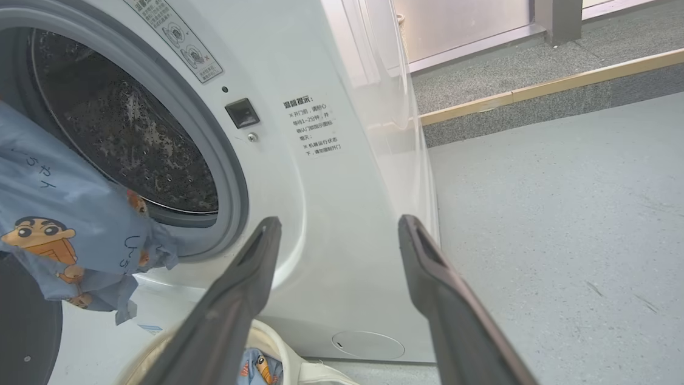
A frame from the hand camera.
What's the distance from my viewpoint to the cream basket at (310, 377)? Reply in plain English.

Roughly 36.7 cm from the viewpoint.

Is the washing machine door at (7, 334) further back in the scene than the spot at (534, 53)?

No.

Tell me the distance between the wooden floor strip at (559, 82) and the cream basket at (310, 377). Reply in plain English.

91.9 cm

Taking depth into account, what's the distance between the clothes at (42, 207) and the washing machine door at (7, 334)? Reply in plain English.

About 31.4 cm.

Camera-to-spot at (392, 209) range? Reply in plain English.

The depth is 27.4 cm.

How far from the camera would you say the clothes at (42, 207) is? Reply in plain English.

That's 23.7 cm.

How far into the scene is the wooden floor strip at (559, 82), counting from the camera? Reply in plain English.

79.3 cm, roughly.

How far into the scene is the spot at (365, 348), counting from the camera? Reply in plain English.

I'd say 47.8 cm.

